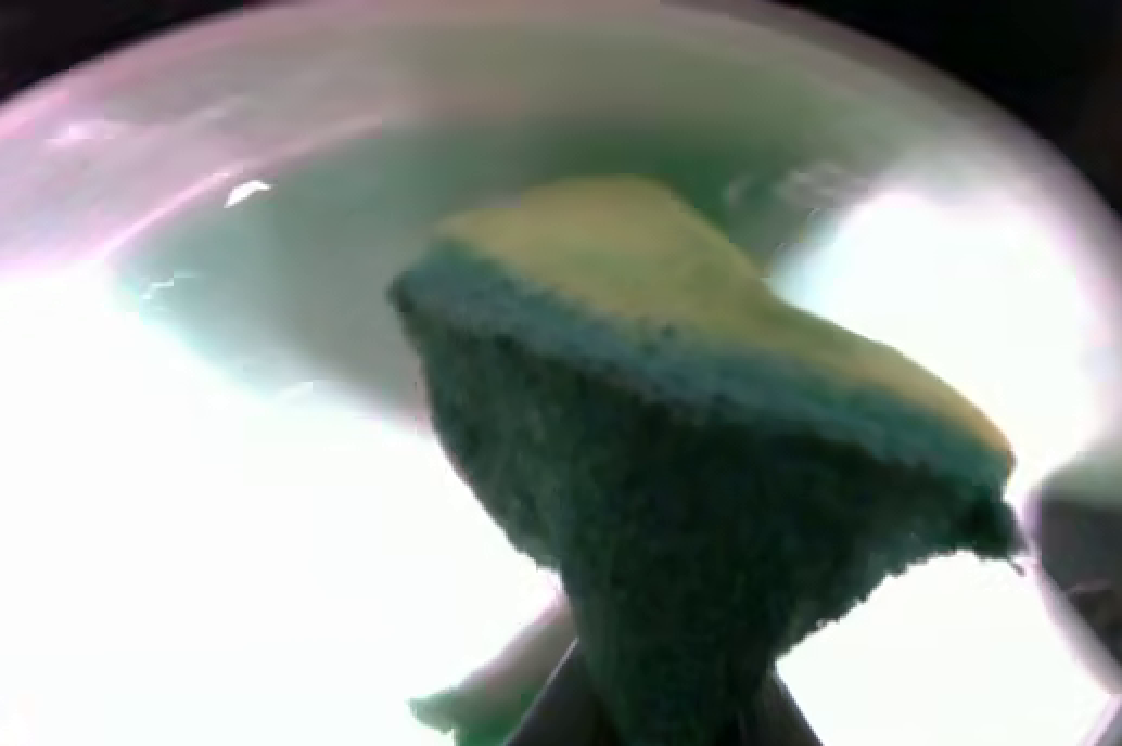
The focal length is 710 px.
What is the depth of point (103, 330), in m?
0.086
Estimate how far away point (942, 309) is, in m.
0.102
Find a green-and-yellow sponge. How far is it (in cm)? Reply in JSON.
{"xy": [704, 454], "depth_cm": 7.3}
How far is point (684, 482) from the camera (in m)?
0.073
